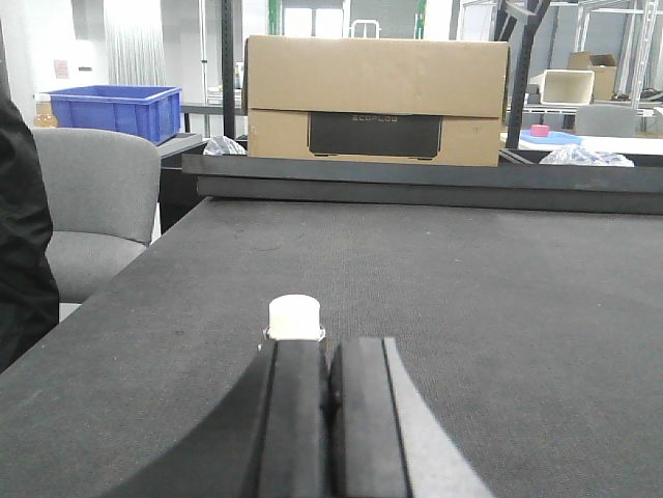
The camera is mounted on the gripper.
blue crate in view ... Yes.
the grey chair located at (92, 208) distance to camera ... 1405 millimetres.
cardboard box position in the image ... (373, 99)
depth reading for the surface at (269, 361) ... 96 millimetres.
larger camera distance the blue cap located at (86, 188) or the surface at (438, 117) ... No blue cap in this image.
